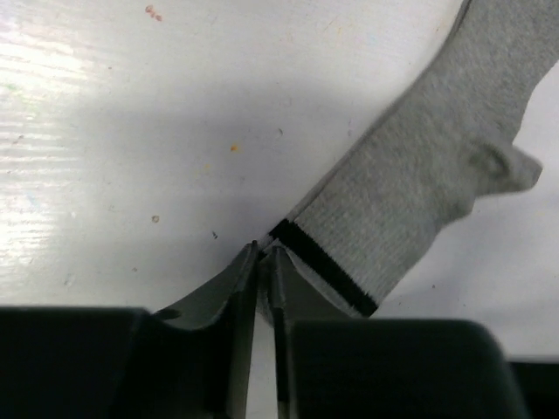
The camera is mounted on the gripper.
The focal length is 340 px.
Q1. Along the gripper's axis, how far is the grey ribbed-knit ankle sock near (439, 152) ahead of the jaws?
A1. ~65 mm

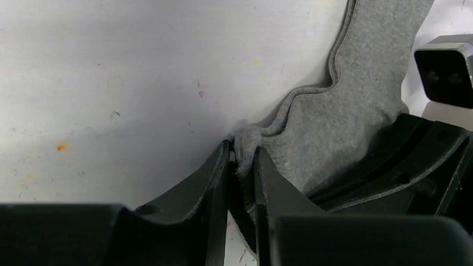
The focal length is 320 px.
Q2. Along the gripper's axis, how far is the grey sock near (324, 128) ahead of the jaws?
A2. ~32 mm

